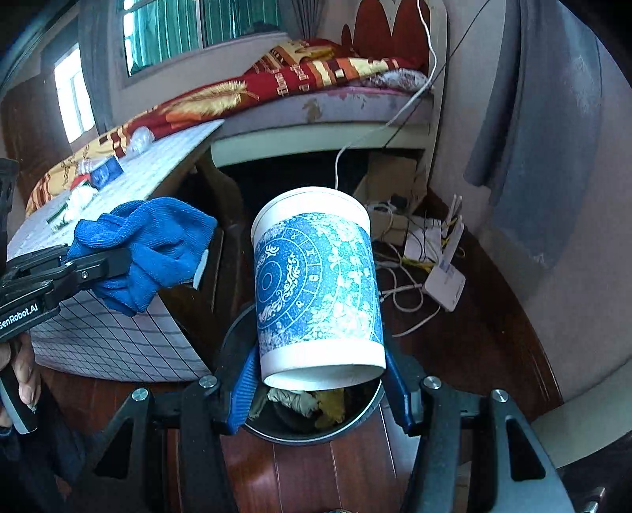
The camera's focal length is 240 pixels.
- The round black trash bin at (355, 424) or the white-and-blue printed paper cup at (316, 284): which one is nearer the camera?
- The white-and-blue printed paper cup
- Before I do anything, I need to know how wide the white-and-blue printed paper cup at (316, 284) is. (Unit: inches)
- 2.1 in
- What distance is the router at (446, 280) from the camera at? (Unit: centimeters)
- 61.9 cm
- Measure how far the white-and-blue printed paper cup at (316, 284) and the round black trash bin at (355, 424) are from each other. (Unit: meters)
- 0.228 m
